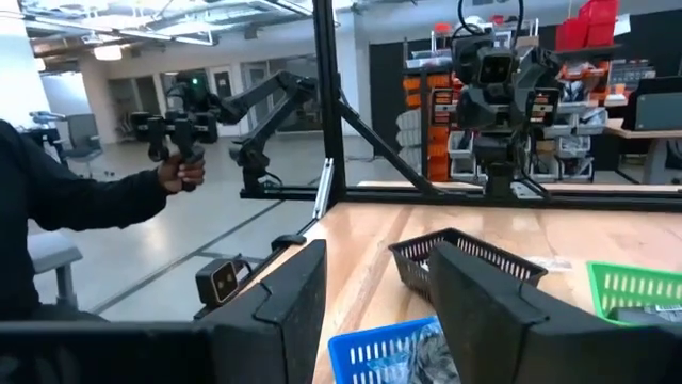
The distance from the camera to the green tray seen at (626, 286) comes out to 352 mm.
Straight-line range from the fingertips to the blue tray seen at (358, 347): 211 mm.
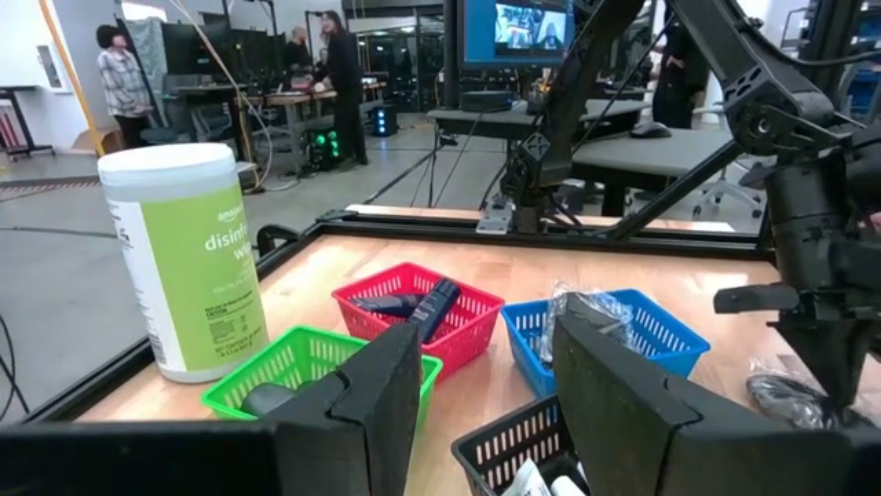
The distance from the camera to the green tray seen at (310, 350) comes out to 432 mm.
